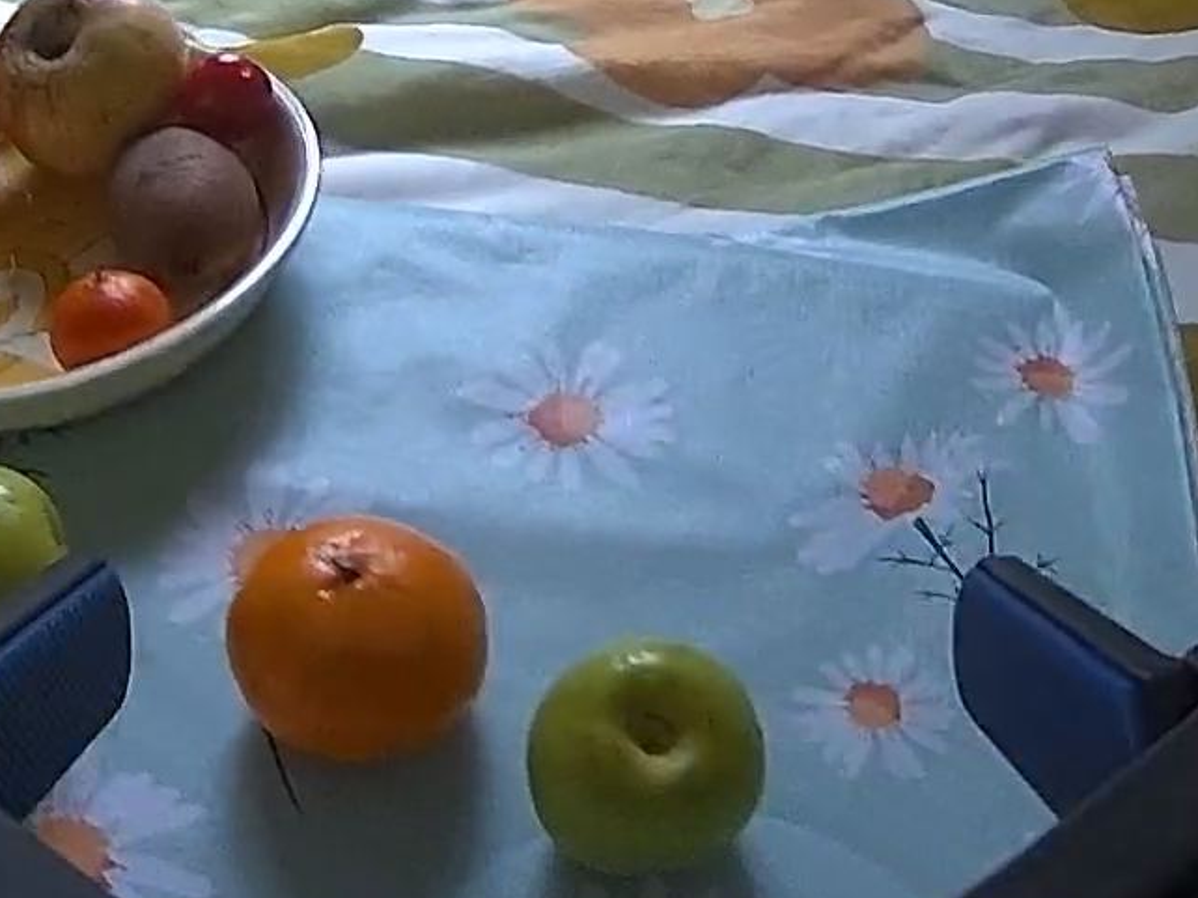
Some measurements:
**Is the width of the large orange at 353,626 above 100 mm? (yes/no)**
No

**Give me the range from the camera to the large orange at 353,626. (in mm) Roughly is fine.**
Roughly 292 mm

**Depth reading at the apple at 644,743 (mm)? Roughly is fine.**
Roughly 276 mm

